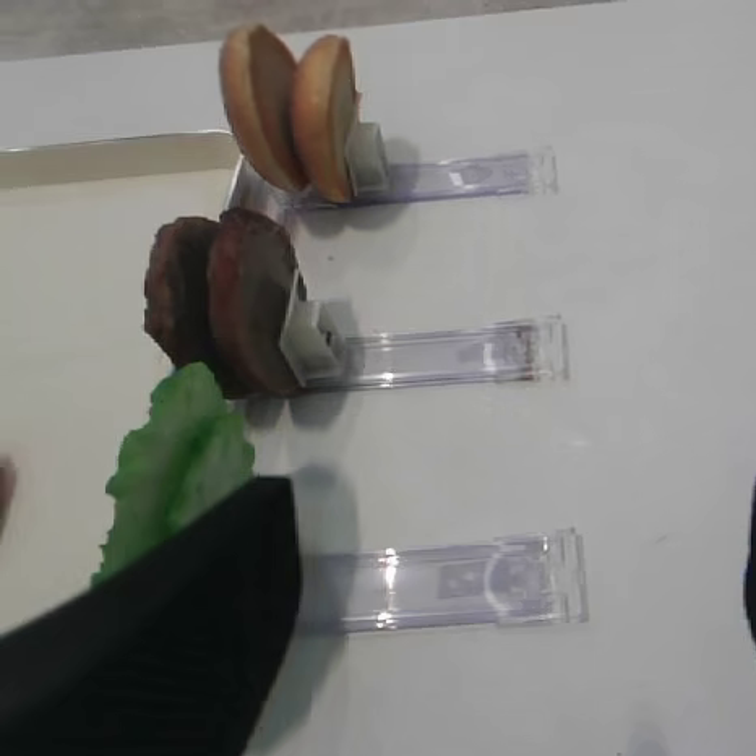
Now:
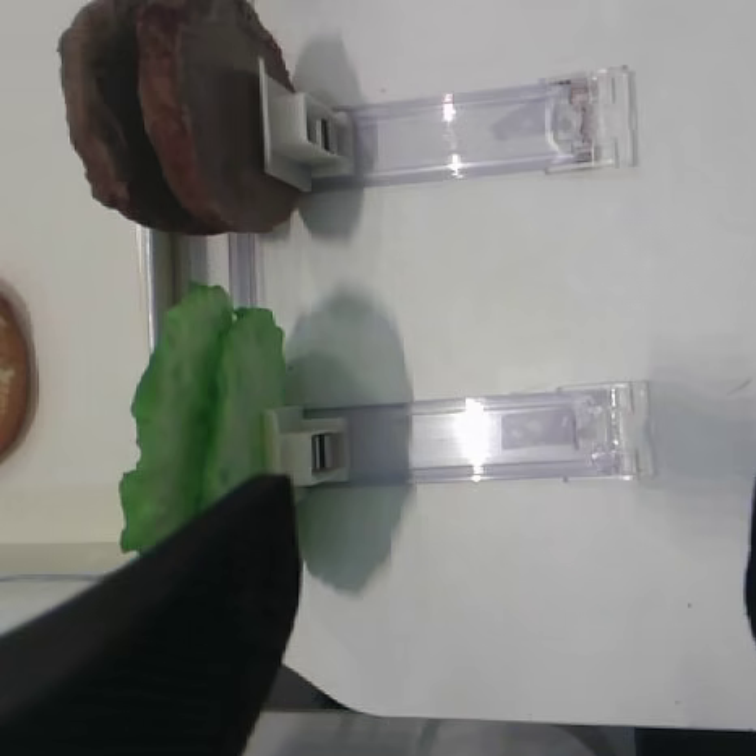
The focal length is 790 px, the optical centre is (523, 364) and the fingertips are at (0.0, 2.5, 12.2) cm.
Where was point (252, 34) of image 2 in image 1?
[289, 267]
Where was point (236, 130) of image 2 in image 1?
[267, 304]
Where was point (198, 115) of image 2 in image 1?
[248, 273]
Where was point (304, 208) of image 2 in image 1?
[293, 404]
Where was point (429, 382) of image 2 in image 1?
[376, 541]
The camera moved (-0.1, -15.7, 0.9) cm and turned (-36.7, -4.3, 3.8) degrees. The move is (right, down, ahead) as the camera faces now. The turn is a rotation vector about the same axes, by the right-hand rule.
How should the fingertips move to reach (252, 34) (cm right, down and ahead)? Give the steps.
Same point in image 1: (289, 267)
Lens distortion: small
Without the rotation = (289, 267) rotated by (36.7, 4.3, -3.8) degrees = (255, -355)
Shift in y = -355 − 34 = -389 px
Pixels from centre = -355 − 364 = -719 px
Depth = (focal length × move down − pixels from centre × move ahead) ÷ shift = (790 × (-15.7) − (-719) × 0.9) ÷ (-389) = (-12403 − (-647.1)) ÷ (-389) = -11755.9 ÷ (-389) = 30.2 cm
Right of the camera ≈ -10.3 cm
Down from the camera ≈ -12.5 cm
From the fingertips = (right, down, depth) − fingertips = (-10.3, -12.5, 30.2) − (0.0, 2.5, 12.2) = (-10.3, -15.0, 18.0) cm
Between the fingers? no
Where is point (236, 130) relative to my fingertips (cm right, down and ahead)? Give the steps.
Same point in image 1: (267, 304)
Lens distortion: small
Without the rotation = (267, 304) rotated by (36.7, 4.3, -3.8) degrees = (241, -289)
Shift in y = -289 − 130 = -419 px
Pixels from centre = -289 − 364 = -653 px
Depth = (focal length × move down − pixels from centre × move ahead) ÷ shift = (790 × (-15.7) − (-653) × 0.9) ÷ (-419) = (-12403 − (-587.7)) ÷ (-419) = -11815.3 ÷ (-419) = 28.2 cm
Right of the camera = (x − centre x) × depth ÷ focal length = (236 − 523) × 28.2 ÷ 790 = -10.2 cm
Down from the camera = (y − centre y) × depth ÷ focal length = (130 − 364) × 28.2 ÷ 790 = -8.4 cm
From the fingertips = (right, down, depth) − fingertips = (-10.2, -8.4, 28.2) − (0.0, 2.5, 12.2) = (-10.2, -10.9, 16.0) cm
Between the fingers? no
